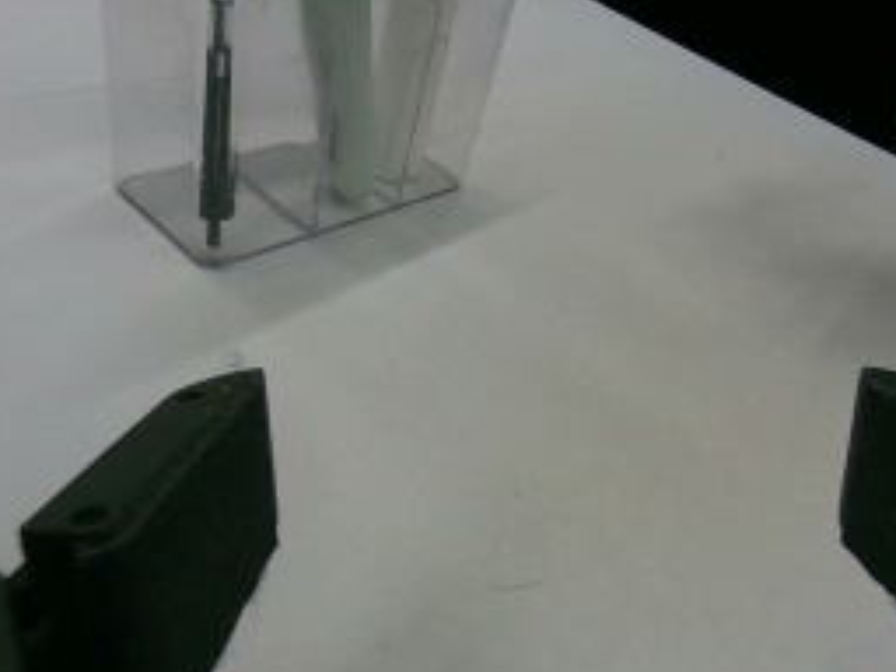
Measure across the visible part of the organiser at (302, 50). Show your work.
True size: about 13.1 cm
Opposite edges: (110, 101), (484, 101)
Size in the image = 484 - 110 = 374 px
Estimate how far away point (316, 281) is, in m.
0.256
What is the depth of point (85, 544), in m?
0.063
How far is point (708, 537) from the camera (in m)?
0.217
